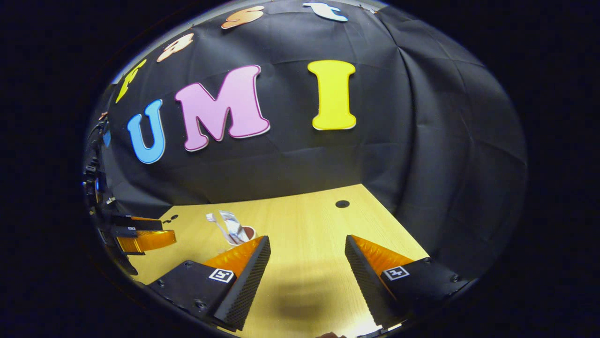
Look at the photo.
### i need the depth for the point at <369, 258>
9.1cm

### i need the depth for the point at <416, 101>
39.8cm

### i need the depth for the point at <318, 157>
57.1cm

### i need the depth for the point at <217, 81>
38.9cm

